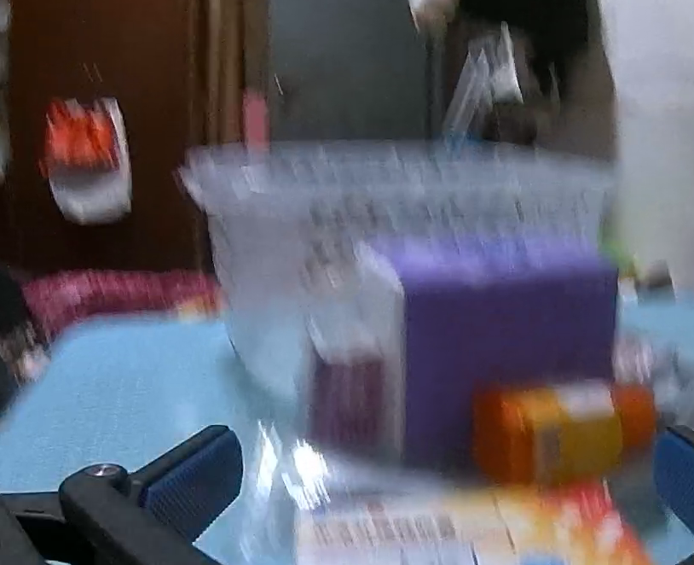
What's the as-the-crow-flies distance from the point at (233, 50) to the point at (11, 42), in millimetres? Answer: Somewhere around 1007 millimetres.
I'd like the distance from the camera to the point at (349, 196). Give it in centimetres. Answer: The point at (349, 196) sits about 34 centimetres away.
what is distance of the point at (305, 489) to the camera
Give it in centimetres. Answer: It's roughly 25 centimetres from the lens.
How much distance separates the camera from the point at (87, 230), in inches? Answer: Around 95 inches.
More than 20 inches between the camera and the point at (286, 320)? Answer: nope
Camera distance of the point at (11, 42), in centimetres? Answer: 220 centimetres from the camera.
